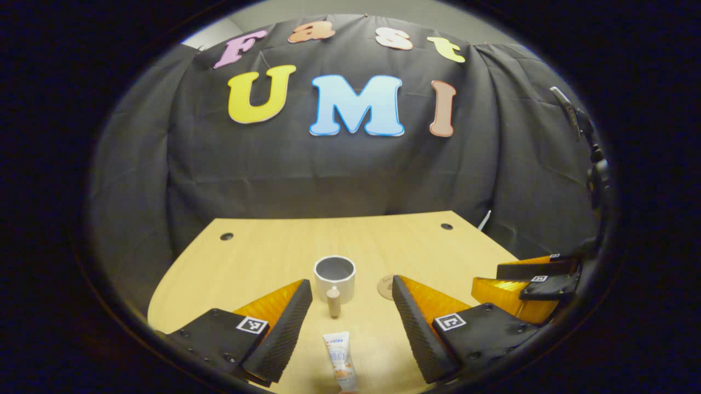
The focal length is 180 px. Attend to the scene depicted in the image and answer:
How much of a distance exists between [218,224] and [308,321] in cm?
58.3

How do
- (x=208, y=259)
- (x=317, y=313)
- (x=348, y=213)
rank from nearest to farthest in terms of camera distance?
(x=317, y=313) → (x=208, y=259) → (x=348, y=213)

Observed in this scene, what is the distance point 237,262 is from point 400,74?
0.961m

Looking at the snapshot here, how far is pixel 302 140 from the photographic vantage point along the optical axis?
0.594 metres

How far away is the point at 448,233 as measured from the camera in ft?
1.910

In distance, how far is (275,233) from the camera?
0.554 m

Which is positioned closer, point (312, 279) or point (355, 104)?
point (312, 279)

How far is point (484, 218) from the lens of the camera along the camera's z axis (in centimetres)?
81.1

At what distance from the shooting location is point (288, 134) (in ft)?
1.903

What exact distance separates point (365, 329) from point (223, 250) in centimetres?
45.9

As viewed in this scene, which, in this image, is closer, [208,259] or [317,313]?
[317,313]

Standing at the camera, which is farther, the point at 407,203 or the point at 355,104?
the point at 407,203

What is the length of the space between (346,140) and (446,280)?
605 millimetres

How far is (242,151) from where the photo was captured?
58.1cm

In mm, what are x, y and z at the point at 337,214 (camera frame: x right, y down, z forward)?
(-56, 73, 721)

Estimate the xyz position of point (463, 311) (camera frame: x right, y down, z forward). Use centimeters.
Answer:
(6.5, 7.5, 6.3)

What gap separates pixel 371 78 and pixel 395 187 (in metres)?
0.532

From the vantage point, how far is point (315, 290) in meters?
0.327

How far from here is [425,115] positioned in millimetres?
589

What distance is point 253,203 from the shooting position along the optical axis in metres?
0.668

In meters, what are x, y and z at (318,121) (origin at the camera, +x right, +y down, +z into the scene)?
(-0.118, -0.326, 0.574)

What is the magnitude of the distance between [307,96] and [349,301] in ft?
2.436

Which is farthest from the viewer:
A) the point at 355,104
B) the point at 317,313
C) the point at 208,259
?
the point at 355,104
